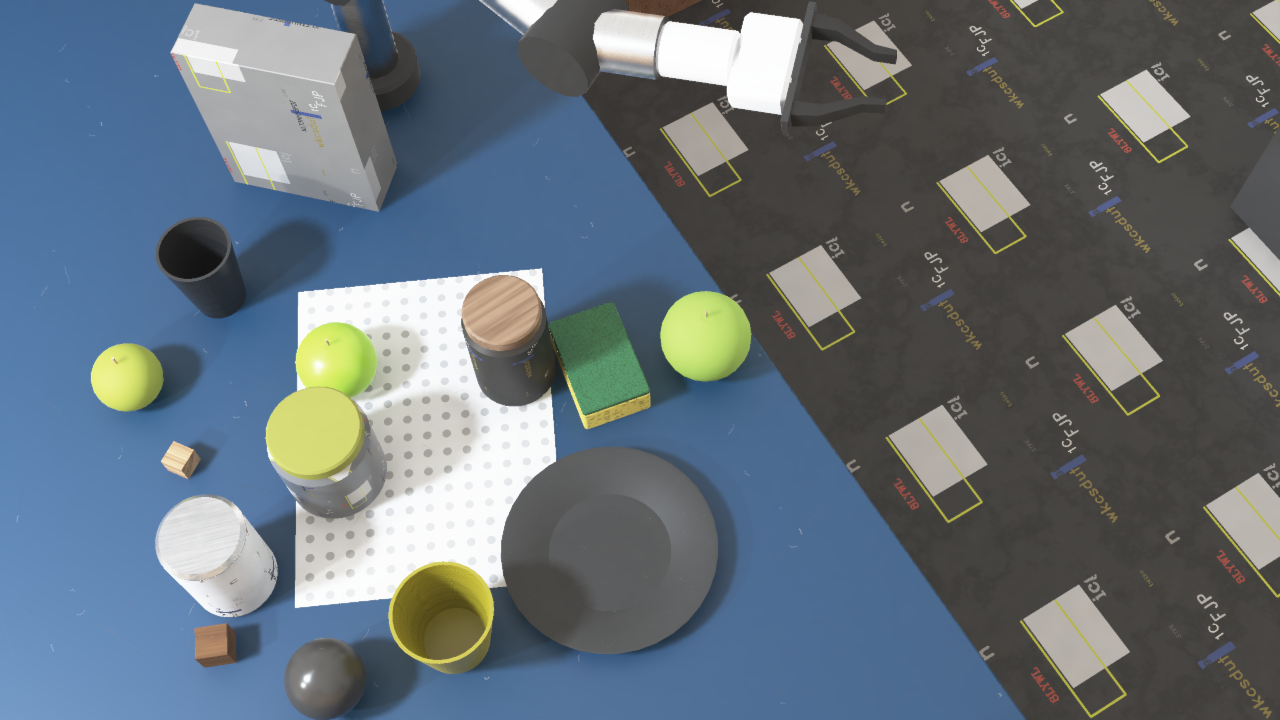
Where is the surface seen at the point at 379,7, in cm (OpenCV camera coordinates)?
(-25.0, -33.8, 140.7)

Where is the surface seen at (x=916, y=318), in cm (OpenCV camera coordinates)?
(39.0, -5.9, 207.1)

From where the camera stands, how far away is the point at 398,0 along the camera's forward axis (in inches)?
61.77

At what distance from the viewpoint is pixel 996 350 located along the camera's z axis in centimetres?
204.4

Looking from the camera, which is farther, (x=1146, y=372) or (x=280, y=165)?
(x=1146, y=372)

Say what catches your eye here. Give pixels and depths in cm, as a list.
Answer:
- sponge [599,365]: 132.7 cm
- block [180,460]: 131.4 cm

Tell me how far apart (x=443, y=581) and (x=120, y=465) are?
34.2 centimetres

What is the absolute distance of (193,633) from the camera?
1265 mm

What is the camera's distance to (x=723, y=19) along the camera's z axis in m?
2.32

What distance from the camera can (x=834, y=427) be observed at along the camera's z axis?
2.00 metres

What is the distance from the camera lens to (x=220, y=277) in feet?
4.38

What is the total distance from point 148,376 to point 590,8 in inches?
21.15

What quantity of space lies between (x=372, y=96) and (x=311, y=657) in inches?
20.34

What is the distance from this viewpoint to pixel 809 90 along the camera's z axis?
7.387 feet

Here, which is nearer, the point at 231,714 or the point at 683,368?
the point at 231,714

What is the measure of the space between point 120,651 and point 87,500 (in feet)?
0.49

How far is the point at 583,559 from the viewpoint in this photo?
1279 mm

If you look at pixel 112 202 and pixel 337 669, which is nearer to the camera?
pixel 337 669
